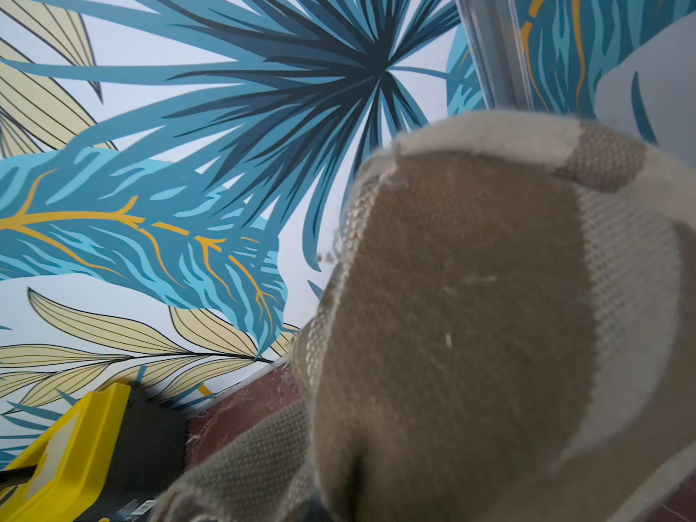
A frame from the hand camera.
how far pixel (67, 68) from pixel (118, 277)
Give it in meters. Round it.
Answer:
0.25 meters.
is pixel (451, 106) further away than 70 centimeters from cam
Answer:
No.
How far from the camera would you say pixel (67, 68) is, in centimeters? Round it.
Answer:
28 centimeters.
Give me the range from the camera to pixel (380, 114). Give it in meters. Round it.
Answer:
0.34 meters.
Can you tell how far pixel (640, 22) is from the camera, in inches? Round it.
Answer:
6 inches.
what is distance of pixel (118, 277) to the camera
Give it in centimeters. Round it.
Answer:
43 centimeters.
